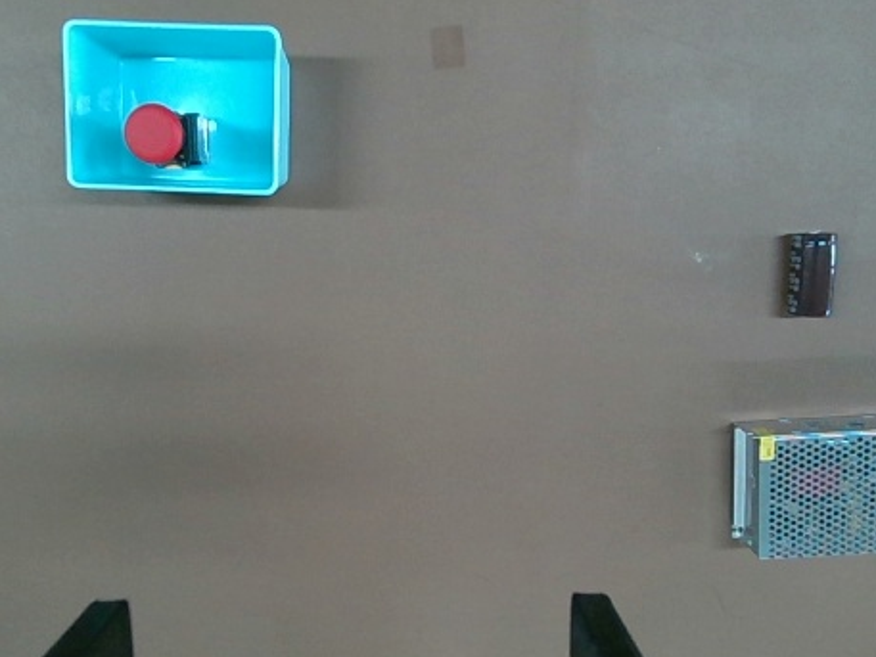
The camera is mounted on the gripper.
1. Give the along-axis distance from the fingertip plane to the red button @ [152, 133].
Around 33.8 centimeters to go.
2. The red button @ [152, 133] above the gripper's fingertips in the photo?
Yes.
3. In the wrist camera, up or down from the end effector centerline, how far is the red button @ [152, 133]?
Should be 16.5 centimeters up.
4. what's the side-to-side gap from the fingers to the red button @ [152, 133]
Looks like 15.5 centimeters left.
